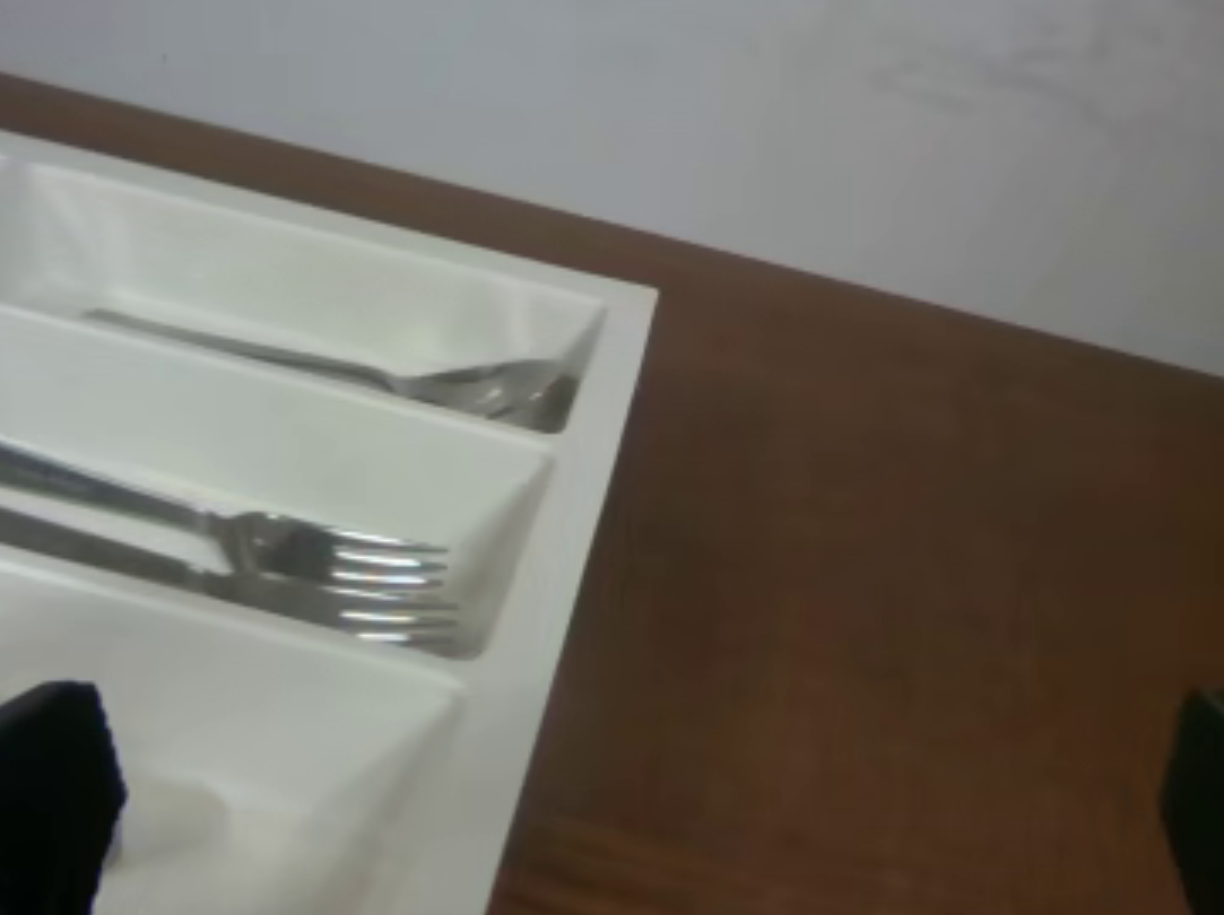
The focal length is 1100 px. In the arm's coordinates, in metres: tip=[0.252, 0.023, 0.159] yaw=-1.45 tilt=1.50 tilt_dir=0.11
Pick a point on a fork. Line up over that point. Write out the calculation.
Fork: pixel (272, 543)
Going straight down, the gripper lands: below the image
Gap right in the image ≈ -0.080 m
Gap up in the image ≈ 0.197 m
Image right, in the arm's axes = (cos(yaw), sin(yaw)) = (cos(-1.45), sin(-1.45)) = (0.121, -0.993)
Image up, in the arm's axes = (-sin(yaw), cos(yaw)) = (0.993, 0.121)
Move = gap right * image right + gap up * image up = -0.080 * (0.121, -0.993) + 0.197 * (0.993, 0.121) = (0.186, 0.103) m
Target = tip + move = (0.252, 0.023) + (0.186, 0.103) = (0.438, 0.126) m
Distance to move = sqrt(0.186^2 + 0.103^2) = 0.213 m
Lined up to begin with (within 0.02 m)? 0.213 >= 0.02, so no
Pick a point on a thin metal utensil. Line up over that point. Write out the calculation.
Thin metal utensil: pixel (520, 391)
Going straight down, the gripper lands: below the image
Gap right in the image ≈ -0.014 m
Gap up in the image ≈ 0.293 m
Image right, in the arm's axes = (cos(yaw), sin(yaw)) = (cos(-1.45), sin(-1.45)) = (0.121, -0.993)
Image up, in the arm's axes = (-sin(yaw), cos(yaw)) = (0.993, 0.121)
Move = gap right * image right + gap up * image up = -0.014 * (0.121, -0.993) + 0.293 * (0.993, 0.121) = (0.289, 0.049) m
Target = tip + move = (0.252, 0.023) + (0.289, 0.049) = (0.541, 0.072) m
Distance to move = sqrt(0.289^2 + 0.049^2) = 0.293 m
Lined up to begin with (within 0.02 m)? 0.293 >= 0.02, so no
